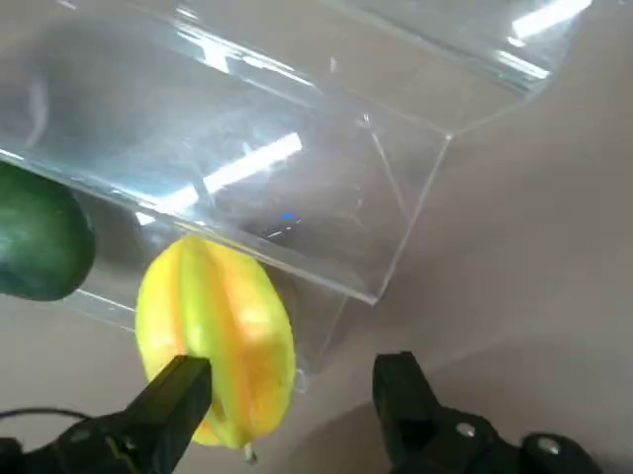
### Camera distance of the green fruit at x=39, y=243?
Approximately 17.0 cm.

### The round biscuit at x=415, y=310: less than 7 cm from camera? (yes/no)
Round biscuit not visible.

